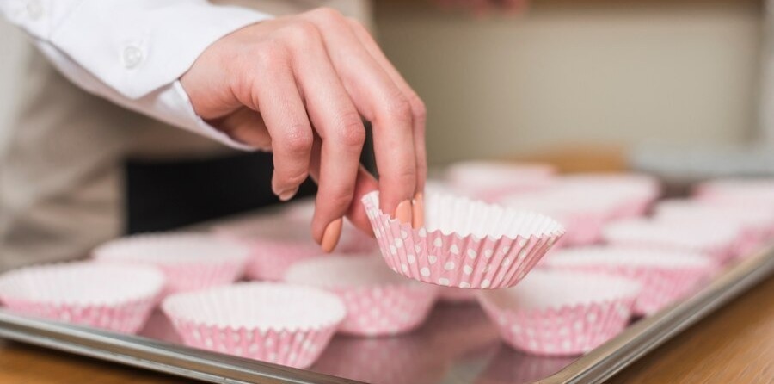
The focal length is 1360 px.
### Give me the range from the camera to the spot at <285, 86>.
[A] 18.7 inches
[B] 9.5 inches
[A] 18.7 inches

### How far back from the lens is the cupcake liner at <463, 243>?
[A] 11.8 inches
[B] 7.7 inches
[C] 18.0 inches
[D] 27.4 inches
[C] 18.0 inches

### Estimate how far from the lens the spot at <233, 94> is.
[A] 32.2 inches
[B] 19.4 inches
[B] 19.4 inches

